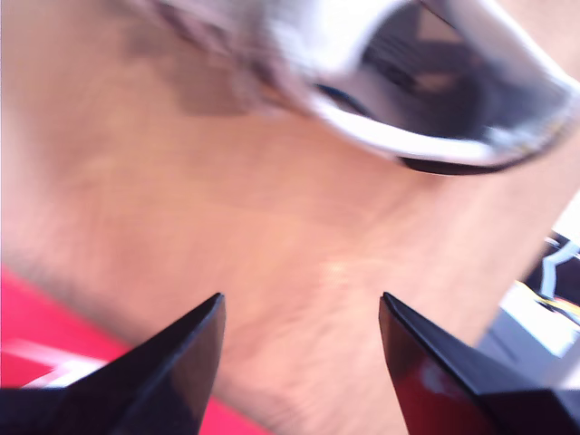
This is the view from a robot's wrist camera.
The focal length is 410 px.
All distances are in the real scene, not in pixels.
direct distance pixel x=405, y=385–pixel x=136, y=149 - 0.234 m.
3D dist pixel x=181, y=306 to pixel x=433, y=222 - 0.187 m.
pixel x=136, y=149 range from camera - 0.277 m.
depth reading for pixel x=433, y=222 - 0.273 m.
